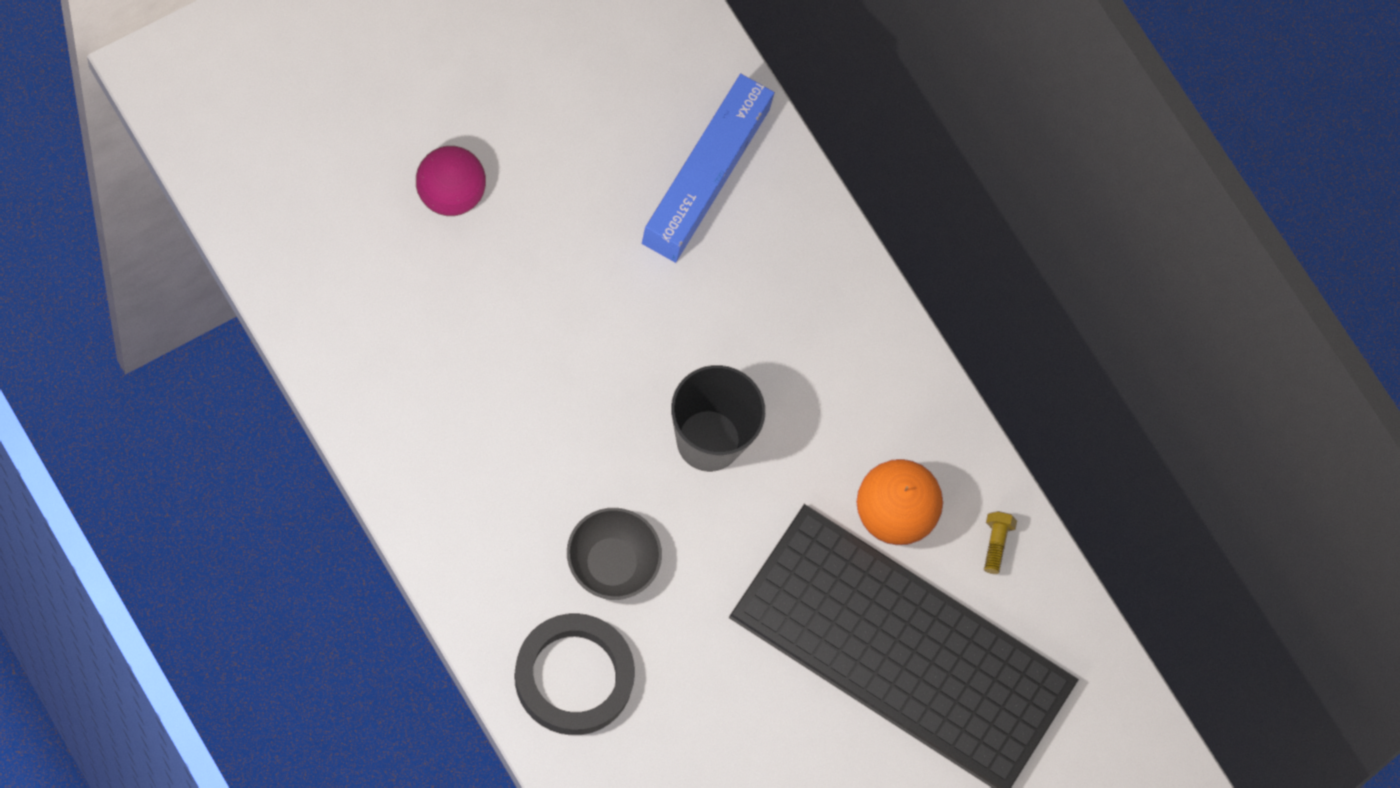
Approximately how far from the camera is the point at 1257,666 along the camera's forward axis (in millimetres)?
3855

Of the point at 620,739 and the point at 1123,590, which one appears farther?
the point at 1123,590

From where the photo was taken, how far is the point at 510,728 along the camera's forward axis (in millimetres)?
3440

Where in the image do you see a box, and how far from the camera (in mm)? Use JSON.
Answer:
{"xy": [707, 168], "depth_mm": 3583}

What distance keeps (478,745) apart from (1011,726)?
1.06 meters

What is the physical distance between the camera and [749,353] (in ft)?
11.73

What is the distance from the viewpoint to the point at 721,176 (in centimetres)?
358.2

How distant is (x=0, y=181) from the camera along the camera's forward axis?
4540 millimetres

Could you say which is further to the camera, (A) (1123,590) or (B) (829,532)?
(A) (1123,590)

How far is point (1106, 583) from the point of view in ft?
13.61

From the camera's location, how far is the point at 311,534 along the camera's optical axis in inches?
174.64

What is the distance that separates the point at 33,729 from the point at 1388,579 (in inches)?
65.34

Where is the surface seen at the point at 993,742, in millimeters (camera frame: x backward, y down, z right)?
(-3460, 318, 267)

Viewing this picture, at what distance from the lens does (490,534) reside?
3.50 metres

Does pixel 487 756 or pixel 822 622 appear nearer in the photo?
pixel 822 622

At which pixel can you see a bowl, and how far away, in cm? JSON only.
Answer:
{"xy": [614, 553], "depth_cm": 349.7}

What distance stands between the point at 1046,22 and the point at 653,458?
0.55 meters

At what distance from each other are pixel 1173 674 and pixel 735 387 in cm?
82.9

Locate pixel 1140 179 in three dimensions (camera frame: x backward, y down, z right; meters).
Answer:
(-3.503, -0.198, 0.406)
